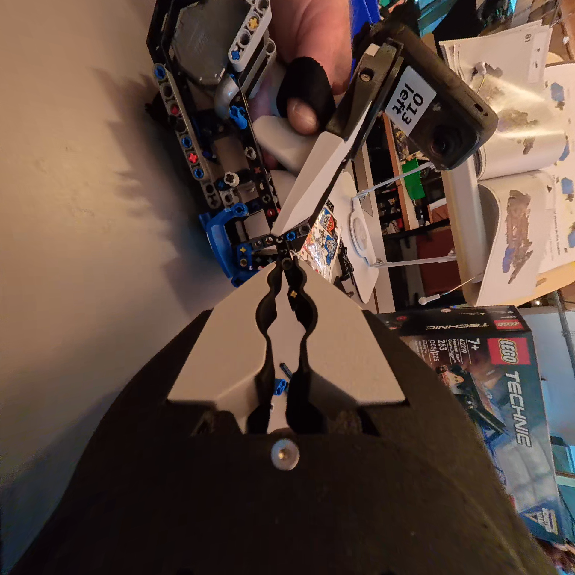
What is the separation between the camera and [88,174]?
119mm

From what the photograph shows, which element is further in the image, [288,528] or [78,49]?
[78,49]

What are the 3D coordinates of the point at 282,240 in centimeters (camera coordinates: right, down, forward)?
(-0.3, -2.8, 14.5)

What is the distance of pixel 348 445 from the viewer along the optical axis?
5.1 cm

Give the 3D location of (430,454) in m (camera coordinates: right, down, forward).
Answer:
(0.032, 0.037, 0.053)

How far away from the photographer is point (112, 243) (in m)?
0.12

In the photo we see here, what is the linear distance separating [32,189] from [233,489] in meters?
0.14

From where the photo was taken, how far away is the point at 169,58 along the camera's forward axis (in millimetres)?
127

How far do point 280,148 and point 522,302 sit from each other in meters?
0.44

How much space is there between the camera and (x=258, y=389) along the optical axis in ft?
0.23

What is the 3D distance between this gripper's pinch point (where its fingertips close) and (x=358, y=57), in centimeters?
17.9

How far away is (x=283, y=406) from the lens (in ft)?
0.69

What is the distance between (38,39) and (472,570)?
22.4 centimetres

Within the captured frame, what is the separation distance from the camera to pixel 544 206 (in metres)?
0.33

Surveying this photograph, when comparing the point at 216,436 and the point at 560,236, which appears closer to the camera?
the point at 216,436

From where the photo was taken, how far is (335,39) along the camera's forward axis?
14.6 cm

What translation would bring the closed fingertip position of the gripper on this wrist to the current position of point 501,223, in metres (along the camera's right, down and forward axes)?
(0.265, -0.064, 0.146)

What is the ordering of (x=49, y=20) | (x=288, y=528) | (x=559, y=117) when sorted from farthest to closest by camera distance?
1. (x=559, y=117)
2. (x=49, y=20)
3. (x=288, y=528)

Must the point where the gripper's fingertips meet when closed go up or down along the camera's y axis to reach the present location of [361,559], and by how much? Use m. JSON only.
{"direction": "down", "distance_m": 0.057}

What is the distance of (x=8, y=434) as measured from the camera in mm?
86

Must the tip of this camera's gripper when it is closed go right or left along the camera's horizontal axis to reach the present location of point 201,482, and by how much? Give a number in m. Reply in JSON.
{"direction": "left", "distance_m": 0.017}

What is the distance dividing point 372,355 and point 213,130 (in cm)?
15.0

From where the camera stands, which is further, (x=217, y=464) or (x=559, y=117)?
(x=559, y=117)

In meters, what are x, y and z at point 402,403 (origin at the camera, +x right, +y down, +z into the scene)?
(0.030, 0.031, 0.063)

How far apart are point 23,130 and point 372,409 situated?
6.70 inches

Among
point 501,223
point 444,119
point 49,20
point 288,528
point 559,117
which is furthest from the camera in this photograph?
point 559,117

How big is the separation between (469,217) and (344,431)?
0.37m
